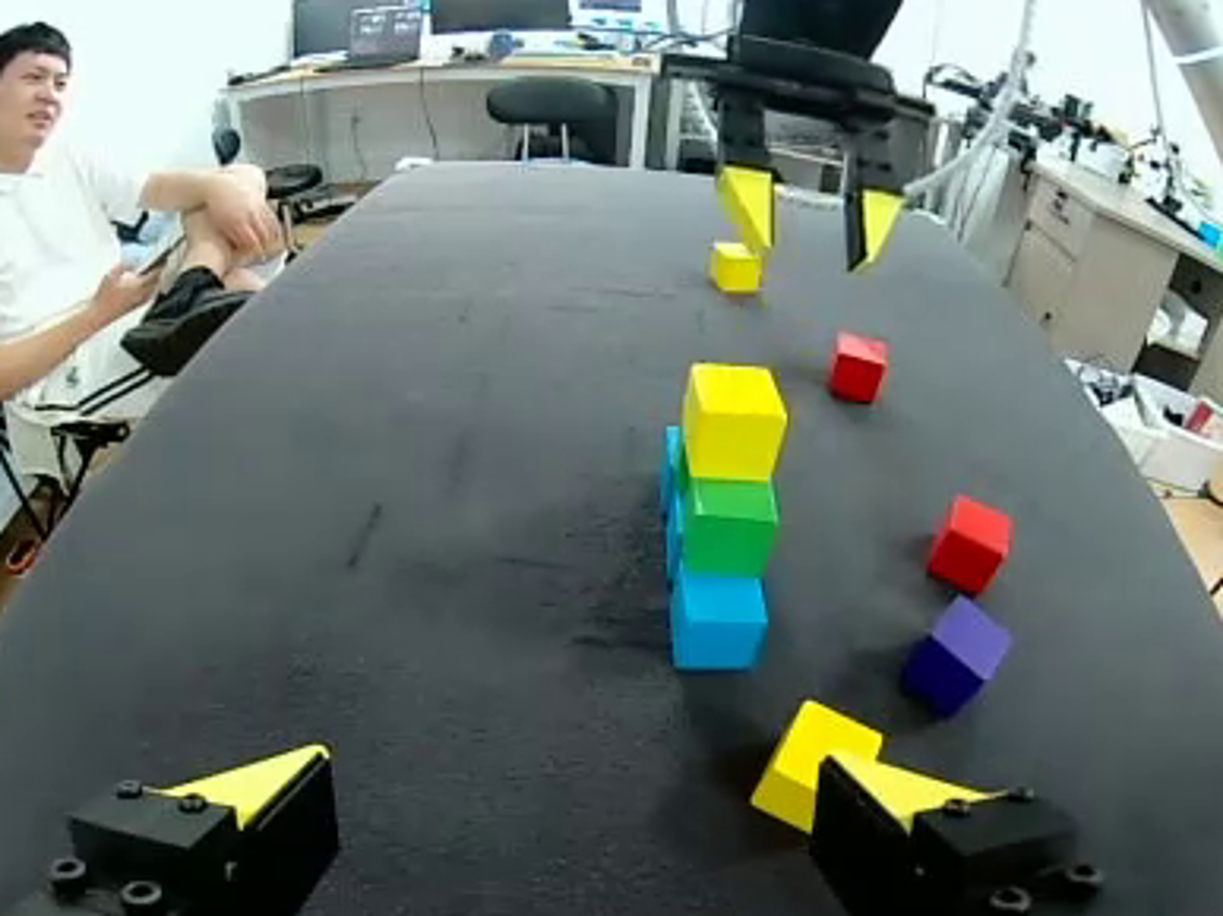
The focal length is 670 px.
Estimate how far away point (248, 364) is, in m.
0.398
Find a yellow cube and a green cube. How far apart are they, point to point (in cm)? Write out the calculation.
Yellow cube: at (734, 415), depth ~ 21.7 cm
Green cube: at (725, 516), depth ~ 22.3 cm
Gap across the image ~ 3.4 cm
Depth gap = 22.3 - 21.7 = 0.6 cm
Straight-line distance = sqrt(gap across the image**2 + depth gap**2) = sqrt(3.4**2 + 0.6**2) = 3.5 cm
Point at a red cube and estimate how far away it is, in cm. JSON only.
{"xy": [971, 548], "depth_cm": 26.4}
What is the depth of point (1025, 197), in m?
1.621
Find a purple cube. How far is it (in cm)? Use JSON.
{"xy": [959, 658], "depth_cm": 21.6}
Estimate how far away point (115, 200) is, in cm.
96.0
